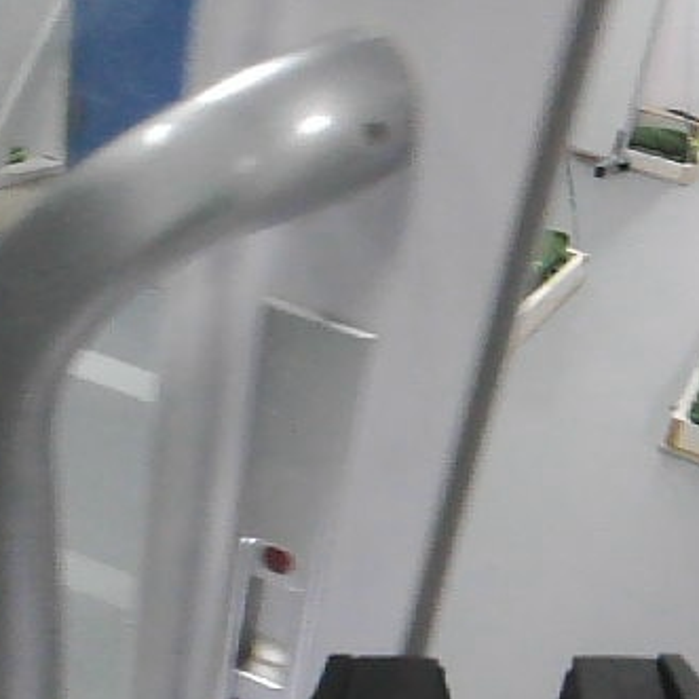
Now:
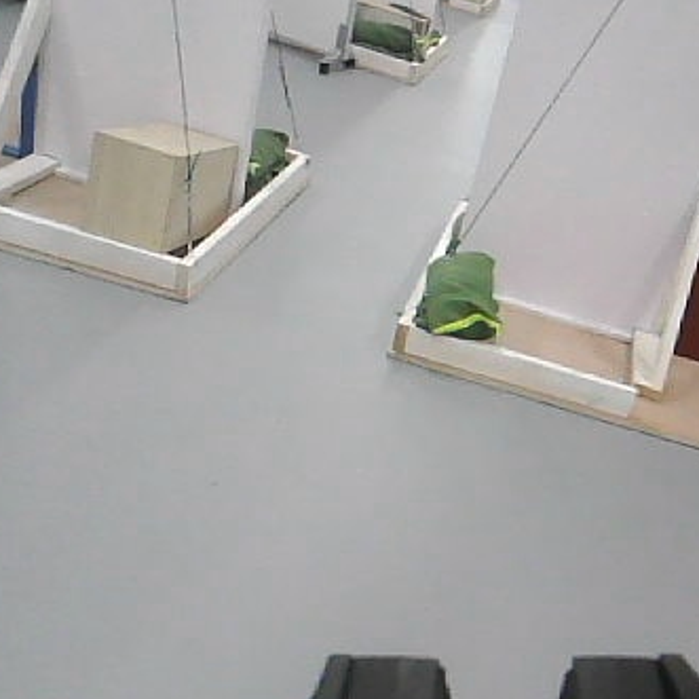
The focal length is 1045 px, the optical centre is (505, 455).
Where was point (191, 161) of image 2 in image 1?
hidden
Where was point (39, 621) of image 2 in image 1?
hidden
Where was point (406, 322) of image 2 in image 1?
[680, 416]
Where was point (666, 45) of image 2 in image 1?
out of view
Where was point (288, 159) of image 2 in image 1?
[567, 257]
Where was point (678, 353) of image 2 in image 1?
out of view
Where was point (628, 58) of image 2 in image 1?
out of view
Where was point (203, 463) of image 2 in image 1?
[486, 546]
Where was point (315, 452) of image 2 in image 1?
[592, 543]
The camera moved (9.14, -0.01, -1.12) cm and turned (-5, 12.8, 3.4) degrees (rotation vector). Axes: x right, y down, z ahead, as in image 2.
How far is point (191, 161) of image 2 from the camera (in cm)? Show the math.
In image 1: hidden, so can't triangulate
Depth ≈ 254.6 cm
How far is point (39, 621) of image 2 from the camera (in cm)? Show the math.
In image 1: hidden, so can't triangulate
Depth ≈ 154.5 cm
